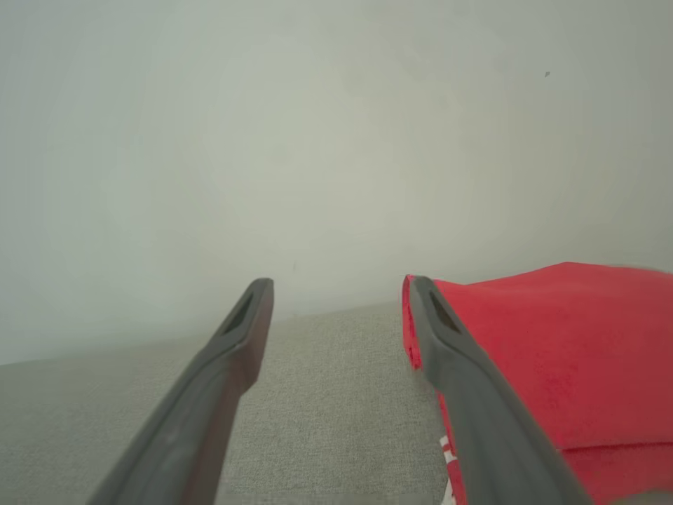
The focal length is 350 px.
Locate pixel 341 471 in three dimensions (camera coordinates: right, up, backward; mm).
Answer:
(3, -126, -196)

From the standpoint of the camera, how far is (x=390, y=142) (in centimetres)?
37.5

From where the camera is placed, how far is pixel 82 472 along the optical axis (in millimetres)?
209

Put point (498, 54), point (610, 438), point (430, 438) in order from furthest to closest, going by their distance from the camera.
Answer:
1. point (498, 54)
2. point (430, 438)
3. point (610, 438)

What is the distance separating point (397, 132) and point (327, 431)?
0.30 meters

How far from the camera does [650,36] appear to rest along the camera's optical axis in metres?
0.32

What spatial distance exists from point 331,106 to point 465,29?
155 mm

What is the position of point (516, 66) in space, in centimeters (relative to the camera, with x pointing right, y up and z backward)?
(18.7, 19.4, -34.3)

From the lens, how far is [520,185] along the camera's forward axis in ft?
1.26

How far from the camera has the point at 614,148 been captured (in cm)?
36.4

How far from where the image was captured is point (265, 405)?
0.775 ft

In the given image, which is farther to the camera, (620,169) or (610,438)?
(620,169)

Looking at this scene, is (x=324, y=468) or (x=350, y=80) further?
(x=350, y=80)

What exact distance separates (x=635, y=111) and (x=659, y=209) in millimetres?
124

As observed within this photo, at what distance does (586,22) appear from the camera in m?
0.33

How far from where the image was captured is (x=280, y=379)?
0.26 metres

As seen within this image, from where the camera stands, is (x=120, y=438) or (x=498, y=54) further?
(x=498, y=54)

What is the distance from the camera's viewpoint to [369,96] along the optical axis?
35.9 centimetres

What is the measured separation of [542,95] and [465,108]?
82 millimetres

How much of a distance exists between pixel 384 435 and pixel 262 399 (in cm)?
8.6

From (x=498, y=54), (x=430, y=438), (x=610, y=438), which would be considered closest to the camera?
(x=610, y=438)

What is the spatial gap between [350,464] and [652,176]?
45.1cm

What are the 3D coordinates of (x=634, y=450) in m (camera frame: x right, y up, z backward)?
(0.138, -0.092, -0.148)
